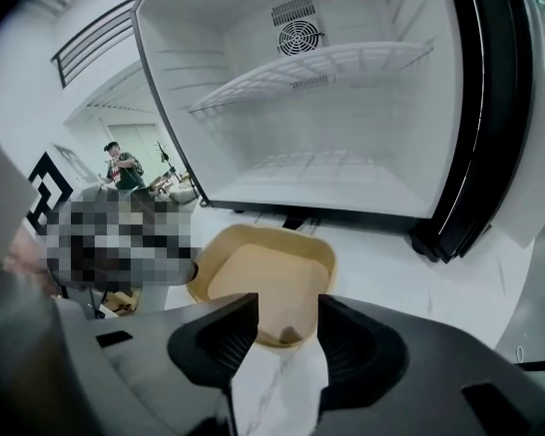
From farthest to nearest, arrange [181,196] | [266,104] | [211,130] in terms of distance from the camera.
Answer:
[181,196] > [266,104] > [211,130]

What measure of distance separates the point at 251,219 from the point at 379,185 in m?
0.227

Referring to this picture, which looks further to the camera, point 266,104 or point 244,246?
point 266,104

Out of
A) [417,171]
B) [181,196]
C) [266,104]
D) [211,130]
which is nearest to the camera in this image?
[417,171]

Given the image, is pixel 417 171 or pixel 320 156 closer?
pixel 417 171

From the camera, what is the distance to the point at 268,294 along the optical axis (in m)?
0.159

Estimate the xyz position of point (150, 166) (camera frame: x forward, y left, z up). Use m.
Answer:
(3.532, 3.422, 1.451)

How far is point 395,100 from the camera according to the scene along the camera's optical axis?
0.180 metres

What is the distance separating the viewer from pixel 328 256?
0.151m

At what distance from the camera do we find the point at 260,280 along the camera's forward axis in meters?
0.178

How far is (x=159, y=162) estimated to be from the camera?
3722mm

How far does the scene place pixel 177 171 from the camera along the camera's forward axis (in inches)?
152.57

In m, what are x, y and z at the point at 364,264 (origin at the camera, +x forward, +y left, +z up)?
(0.160, -0.112, -0.057)

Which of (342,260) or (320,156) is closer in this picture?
(342,260)

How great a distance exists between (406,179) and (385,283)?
14.2 centimetres

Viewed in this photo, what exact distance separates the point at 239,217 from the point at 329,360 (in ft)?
0.914

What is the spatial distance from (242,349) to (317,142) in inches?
14.64

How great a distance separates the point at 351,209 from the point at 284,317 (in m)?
0.144

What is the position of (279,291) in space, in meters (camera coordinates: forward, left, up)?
(0.157, -0.008, -0.082)

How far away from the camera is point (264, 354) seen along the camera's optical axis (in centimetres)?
12.7

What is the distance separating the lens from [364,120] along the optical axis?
238mm

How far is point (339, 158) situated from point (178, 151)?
0.309 metres

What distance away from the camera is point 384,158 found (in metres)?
0.231
